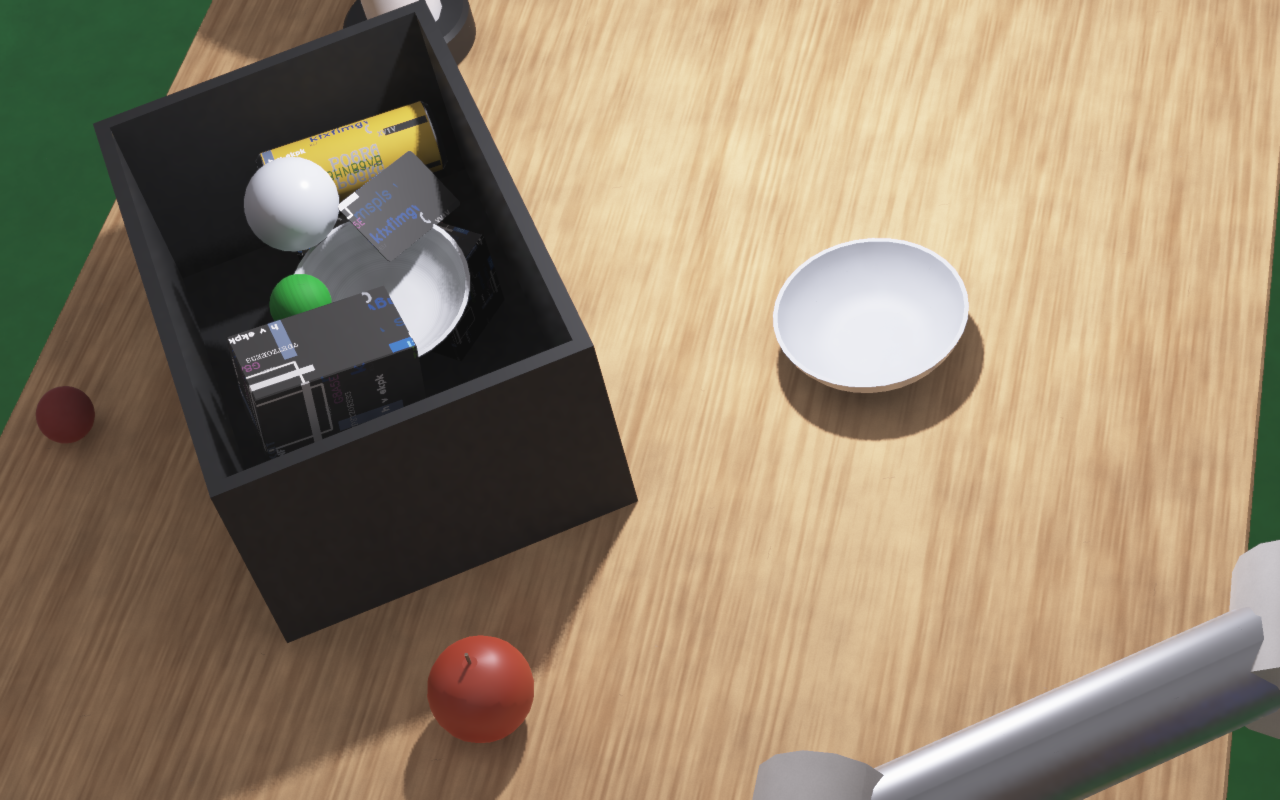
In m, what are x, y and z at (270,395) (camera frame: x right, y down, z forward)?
(-0.237, -0.003, 1.479)

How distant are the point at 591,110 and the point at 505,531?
0.43m

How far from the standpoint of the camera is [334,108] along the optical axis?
5.717 feet

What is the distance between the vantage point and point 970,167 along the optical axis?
1.75 metres

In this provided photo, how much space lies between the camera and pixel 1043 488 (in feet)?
5.09

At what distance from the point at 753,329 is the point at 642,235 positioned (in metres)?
0.13

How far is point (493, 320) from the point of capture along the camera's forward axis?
1.73 m

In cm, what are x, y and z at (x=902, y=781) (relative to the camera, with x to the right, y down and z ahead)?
(12.2, 17.8, 107.3)

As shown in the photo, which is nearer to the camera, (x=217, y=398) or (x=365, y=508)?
(x=365, y=508)

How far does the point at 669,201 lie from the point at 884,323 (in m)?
0.22

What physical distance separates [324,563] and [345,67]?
1.321 feet

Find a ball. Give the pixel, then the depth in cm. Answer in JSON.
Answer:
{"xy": [297, 296], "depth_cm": 157.8}

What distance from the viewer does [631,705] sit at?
4.922 ft

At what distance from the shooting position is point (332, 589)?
1.55 meters

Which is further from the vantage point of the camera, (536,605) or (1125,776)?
(536,605)

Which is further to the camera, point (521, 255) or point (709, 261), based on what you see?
point (709, 261)

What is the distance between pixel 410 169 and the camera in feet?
5.44

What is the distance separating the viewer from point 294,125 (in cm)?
174.1
